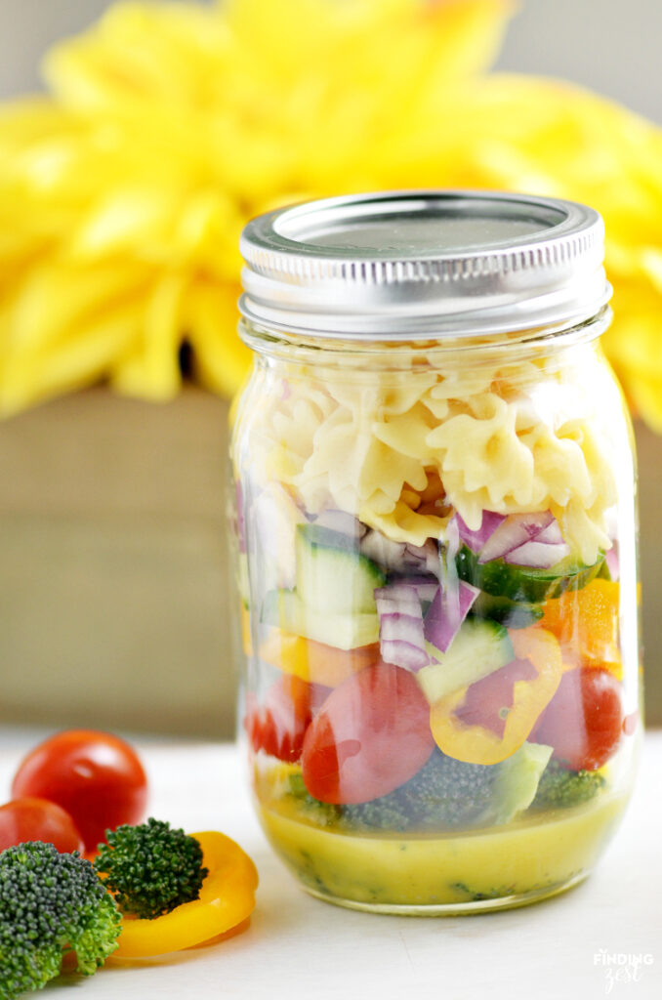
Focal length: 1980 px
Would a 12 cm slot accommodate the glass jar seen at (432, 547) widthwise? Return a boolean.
true
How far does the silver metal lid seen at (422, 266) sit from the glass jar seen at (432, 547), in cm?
about 5.3 cm
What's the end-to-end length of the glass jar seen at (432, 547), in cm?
about 14.0 cm
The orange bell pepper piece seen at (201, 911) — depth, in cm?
about 39.3 cm
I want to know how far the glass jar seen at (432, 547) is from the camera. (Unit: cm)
about 37.5 cm
